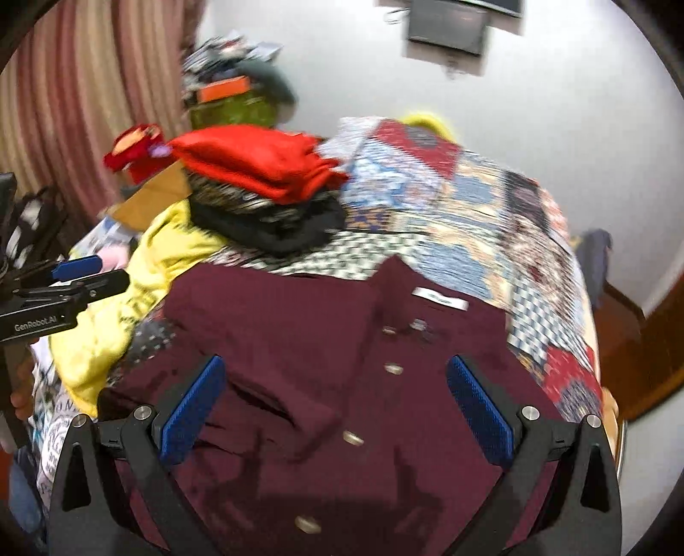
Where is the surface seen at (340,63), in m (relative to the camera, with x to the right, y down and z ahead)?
(0.039, -1.274, 1.138)

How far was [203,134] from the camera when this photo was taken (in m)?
0.36

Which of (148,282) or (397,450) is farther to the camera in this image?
(148,282)

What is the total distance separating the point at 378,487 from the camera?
16.7cm

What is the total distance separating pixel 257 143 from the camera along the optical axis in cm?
39.6

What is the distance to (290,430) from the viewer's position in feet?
0.67

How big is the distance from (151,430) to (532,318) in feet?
1.62

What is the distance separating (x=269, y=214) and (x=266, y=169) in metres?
0.07

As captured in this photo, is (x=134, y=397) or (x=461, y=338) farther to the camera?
(x=461, y=338)

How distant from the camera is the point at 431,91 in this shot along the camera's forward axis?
3.462 ft

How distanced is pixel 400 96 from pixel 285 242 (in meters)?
1.29

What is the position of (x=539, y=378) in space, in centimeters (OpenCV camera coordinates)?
(31.4, 14.5, 29.4)

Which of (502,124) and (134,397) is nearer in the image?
(134,397)

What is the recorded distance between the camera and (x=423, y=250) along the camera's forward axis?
41.5cm

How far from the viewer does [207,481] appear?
145 millimetres

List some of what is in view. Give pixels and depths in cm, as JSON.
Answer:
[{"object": "red folded cloth", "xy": [256, 160], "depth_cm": 35.2}, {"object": "dark red button-up shirt", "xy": [342, 377], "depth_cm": 25.8}, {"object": "colourful patchwork cover", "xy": [470, 205], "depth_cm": 57.4}]

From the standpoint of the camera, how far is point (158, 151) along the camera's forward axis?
2.734 ft

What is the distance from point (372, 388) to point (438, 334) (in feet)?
0.38
